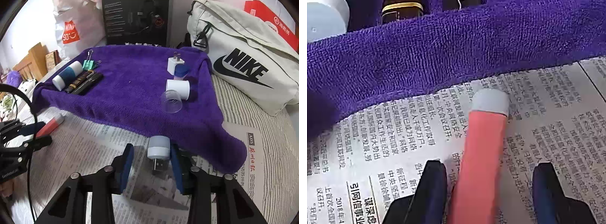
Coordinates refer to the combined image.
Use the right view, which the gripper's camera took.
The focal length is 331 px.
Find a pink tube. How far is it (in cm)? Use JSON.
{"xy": [478, 179], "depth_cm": 11.6}
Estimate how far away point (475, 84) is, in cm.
15.6
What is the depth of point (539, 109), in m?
0.149
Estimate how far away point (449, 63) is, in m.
0.143
